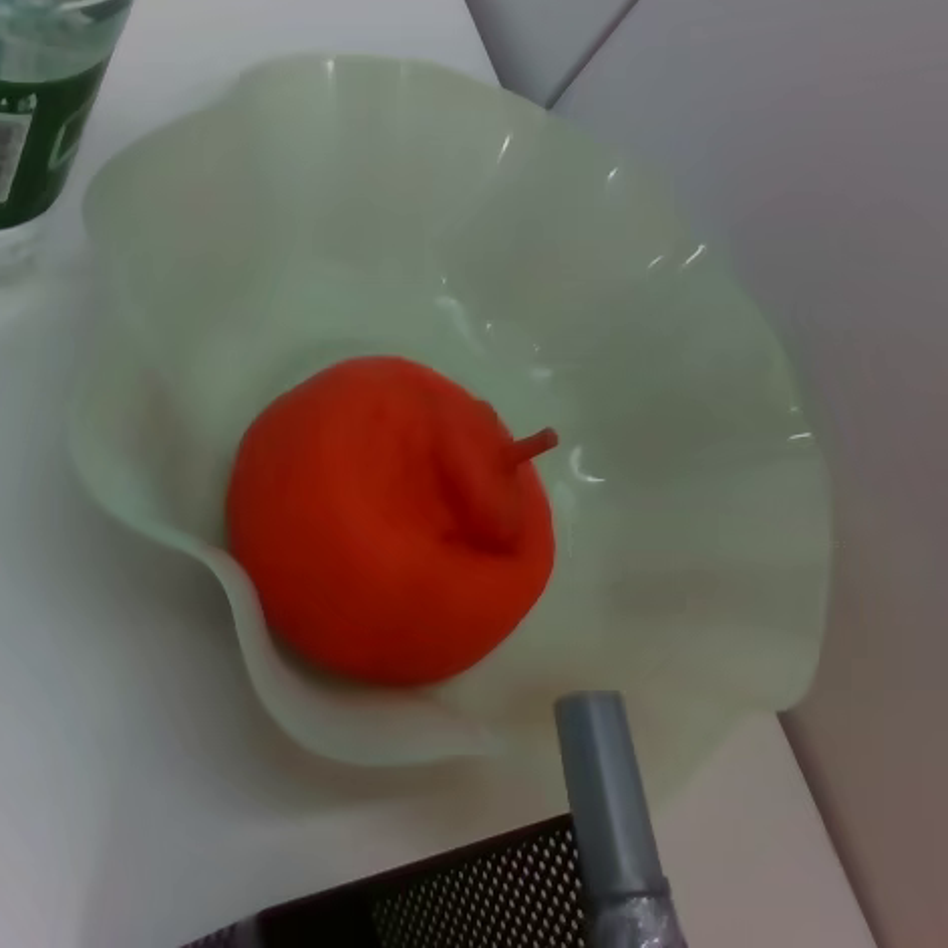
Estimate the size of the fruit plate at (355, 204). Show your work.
Actual size ~ 20.2 cm
Edges: (194, 114), (706, 749)
Size in pixels = sqrt((706 - 194)**2 + (749 - 114)**2) = 816 px
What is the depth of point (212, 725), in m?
0.299
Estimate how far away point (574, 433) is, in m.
0.383
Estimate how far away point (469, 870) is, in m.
0.204
